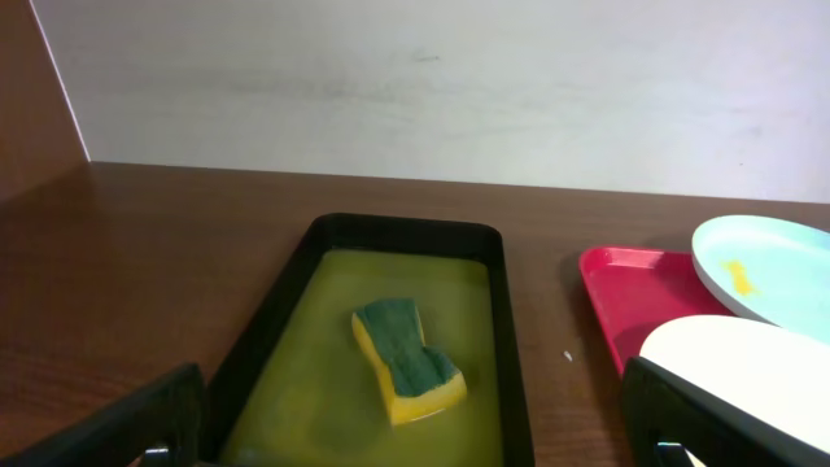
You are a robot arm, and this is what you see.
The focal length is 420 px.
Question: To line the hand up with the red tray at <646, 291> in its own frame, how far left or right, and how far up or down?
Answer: Right by 8.8 in; down by 6.2 in.

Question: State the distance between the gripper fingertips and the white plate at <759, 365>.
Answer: 14.2 in.

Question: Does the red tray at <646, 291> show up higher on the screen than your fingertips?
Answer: Yes.

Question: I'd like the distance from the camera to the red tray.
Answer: 16.1 in.

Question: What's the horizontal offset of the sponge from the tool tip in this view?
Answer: Right by 0.1 in.

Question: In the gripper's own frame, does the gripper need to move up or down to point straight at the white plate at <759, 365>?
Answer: Down.

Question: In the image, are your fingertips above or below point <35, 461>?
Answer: Above.

